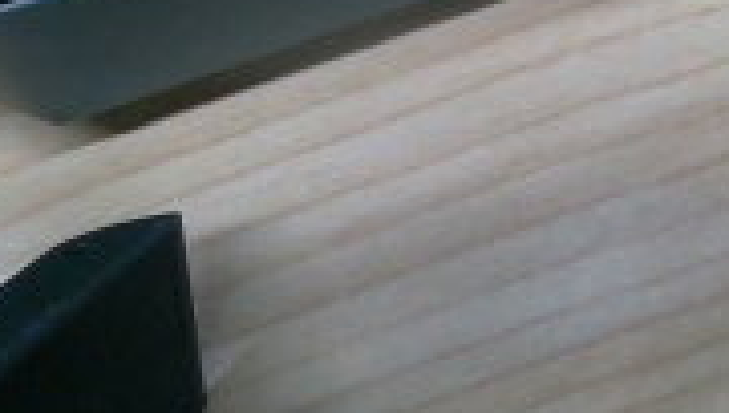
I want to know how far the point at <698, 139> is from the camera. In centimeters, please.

I'd say 14 cm.

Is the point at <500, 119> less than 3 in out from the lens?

No

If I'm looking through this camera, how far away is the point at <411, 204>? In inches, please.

6 in, roughly.

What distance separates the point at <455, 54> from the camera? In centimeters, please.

About 16 cm.

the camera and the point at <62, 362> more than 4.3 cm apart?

Yes

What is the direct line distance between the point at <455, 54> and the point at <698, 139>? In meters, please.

Just about 0.04 m.

